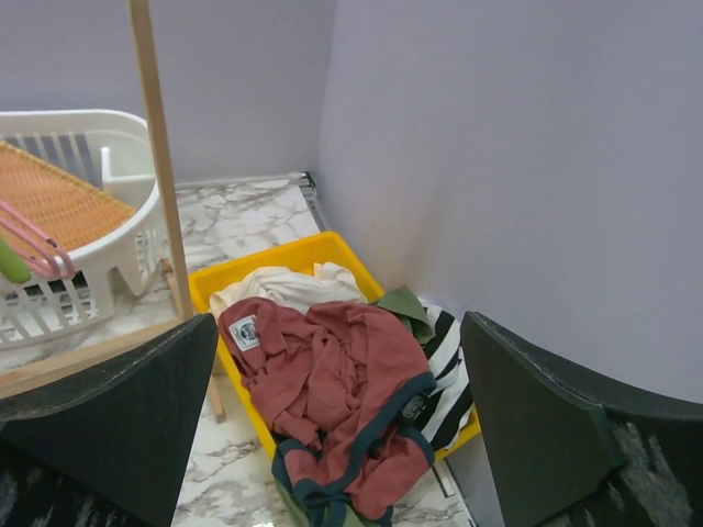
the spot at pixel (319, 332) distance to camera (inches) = 21
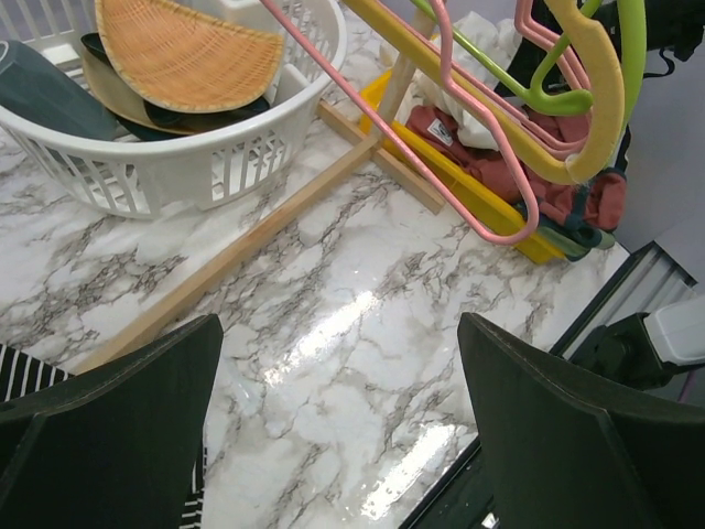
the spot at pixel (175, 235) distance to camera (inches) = 20
